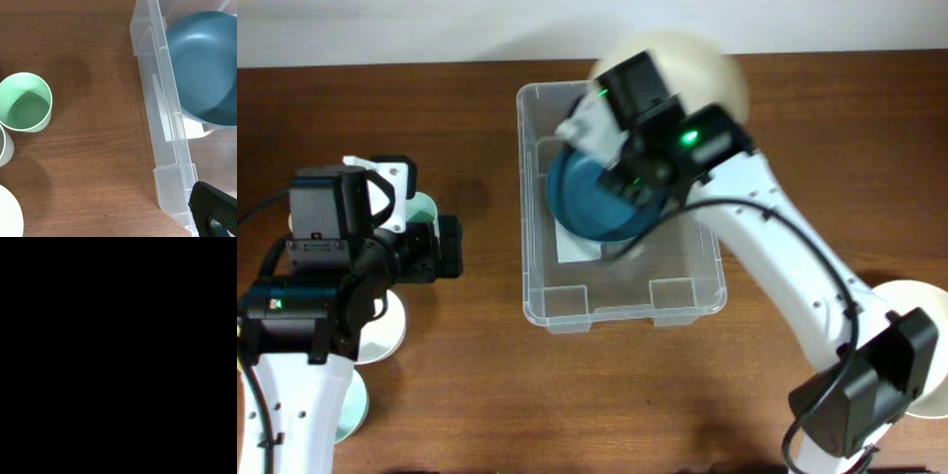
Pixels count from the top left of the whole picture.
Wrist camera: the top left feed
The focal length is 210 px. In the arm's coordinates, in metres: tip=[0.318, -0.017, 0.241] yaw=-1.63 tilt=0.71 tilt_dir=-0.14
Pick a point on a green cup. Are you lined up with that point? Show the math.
Green cup: at (22, 102)
Going straight down, the gripper lands at: (79, 179)
Error right in the picture ≈ -0.094 m
Error up in the picture ≈ 0.122 m
Picture right, in the arm's axes = (cos(yaw), sin(yaw)) = (cos(-1.63), sin(-1.63)) = (-0.059, -0.998)
Picture up, in the arm's axes = (-sin(yaw), cos(yaw)) = (0.998, -0.059)
Move = error right * picture right + error up * picture up = -0.094 * (-0.059, -0.998) + 0.122 * (0.998, -0.059) = (0.127, 0.087) m
Target = tip + move = (0.318, -0.017) + (0.127, 0.087) = (0.445, 0.070) m
Distance to move = sqrt(0.127^2 + 0.087^2) = 0.154 m
Lined up (within 0.02 m)? 0.154 >= 0.02, so no
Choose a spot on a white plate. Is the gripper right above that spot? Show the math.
White plate: at (5, 211)
Going straight down, the gripper lands at: (79, 179)
Error right in the picture ≈ -0.103 m
Error up in the picture ≈ -0.043 m
Picture right, in the arm's axes = (cos(yaw), sin(yaw)) = (cos(-1.63), sin(-1.63)) = (-0.059, -0.998)
Picture up, in the arm's axes = (-sin(yaw), cos(yaw)) = (0.998, -0.059)
Move = error right * picture right + error up * picture up = -0.103 * (-0.059, -0.998) + (-0.043) * (0.998, -0.059) = (-0.037, 0.105) m
Target = tip + move = (0.318, -0.017) + (-0.037, 0.105) = (0.281, 0.088) m
Distance to move = sqrt((-0.037)^2 + 0.105^2) = 0.111 m
Lined up (within 0.02 m)? 0.111 >= 0.02, so no
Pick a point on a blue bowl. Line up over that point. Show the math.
Blue bowl: at (222, 66)
Going straight down, the gripper lands at: (79, 179)
Error right in the picture ≈ 0.263 m
Error up in the picture ≈ 0.205 m
Picture right, in the arm's axes = (cos(yaw), sin(yaw)) = (cos(-1.63), sin(-1.63)) = (-0.059, -0.998)
Picture up, in the arm's axes = (-sin(yaw), cos(yaw)) = (0.998, -0.059)
Move = error right * picture right + error up * picture up = 0.263 * (-0.059, -0.998) + 0.205 * (0.998, -0.059) = (0.189, -0.275) m
Target = tip + move = (0.318, -0.017) + (0.189, -0.275) = (0.507, -0.292) m
Distance to move = sqrt(0.189^2 + (-0.275)^2) = 0.334 m
Lined up to begin with (within 0.02 m)? 0.334 >= 0.02, so no
